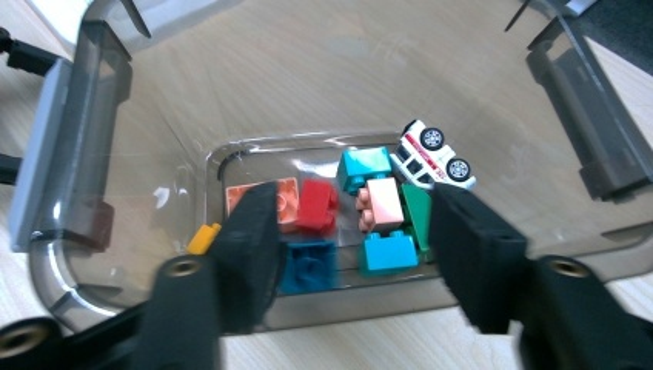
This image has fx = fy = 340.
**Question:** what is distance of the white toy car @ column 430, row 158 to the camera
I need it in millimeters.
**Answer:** 231 mm

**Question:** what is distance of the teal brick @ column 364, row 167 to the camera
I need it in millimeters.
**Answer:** 233 mm

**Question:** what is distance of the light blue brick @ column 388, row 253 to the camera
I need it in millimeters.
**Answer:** 206 mm

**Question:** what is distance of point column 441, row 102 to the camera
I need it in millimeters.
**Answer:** 309 mm

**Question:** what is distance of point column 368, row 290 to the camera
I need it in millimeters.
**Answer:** 107 mm

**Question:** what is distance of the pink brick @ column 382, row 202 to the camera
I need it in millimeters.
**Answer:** 222 mm

